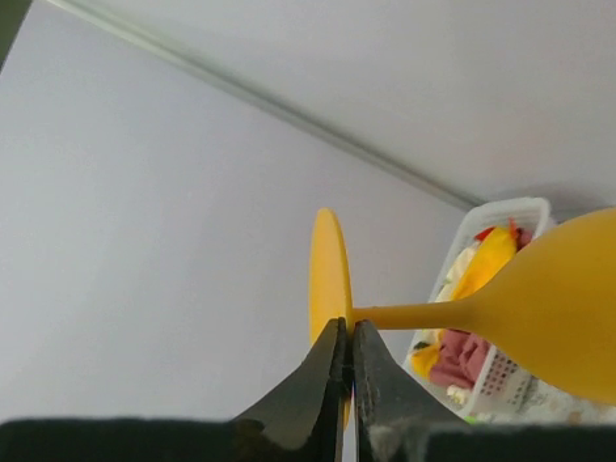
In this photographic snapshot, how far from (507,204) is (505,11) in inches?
16.59

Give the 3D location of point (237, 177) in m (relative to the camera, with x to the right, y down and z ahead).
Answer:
(-0.125, -0.097, 0.949)

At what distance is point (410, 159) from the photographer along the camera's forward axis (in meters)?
0.933

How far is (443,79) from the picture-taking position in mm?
598

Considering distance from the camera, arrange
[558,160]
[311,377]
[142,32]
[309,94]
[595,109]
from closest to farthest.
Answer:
[311,377] → [595,109] → [558,160] → [309,94] → [142,32]

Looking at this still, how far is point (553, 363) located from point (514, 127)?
21.56 inches

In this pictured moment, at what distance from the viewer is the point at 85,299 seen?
90.1 centimetres

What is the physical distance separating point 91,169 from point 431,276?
65.3cm

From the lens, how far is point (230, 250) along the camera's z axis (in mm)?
945

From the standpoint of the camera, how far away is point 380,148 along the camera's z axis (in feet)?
3.116

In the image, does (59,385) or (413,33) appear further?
(59,385)

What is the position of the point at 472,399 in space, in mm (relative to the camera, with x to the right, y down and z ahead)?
(224, 230, 672)

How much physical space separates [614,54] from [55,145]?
0.831 m

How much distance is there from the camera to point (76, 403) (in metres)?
0.896

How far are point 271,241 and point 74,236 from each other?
33.4 centimetres

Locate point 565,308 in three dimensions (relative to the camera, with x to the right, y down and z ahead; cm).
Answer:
(7.7, 2.3, 14.7)

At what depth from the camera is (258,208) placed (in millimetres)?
955

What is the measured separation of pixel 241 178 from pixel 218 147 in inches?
2.71

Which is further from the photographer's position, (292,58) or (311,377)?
(292,58)

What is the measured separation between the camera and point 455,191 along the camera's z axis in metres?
1.004

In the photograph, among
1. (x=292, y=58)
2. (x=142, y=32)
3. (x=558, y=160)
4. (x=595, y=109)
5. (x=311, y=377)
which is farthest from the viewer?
(x=142, y=32)

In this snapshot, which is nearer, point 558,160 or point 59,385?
point 558,160

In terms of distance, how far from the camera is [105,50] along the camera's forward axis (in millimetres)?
913
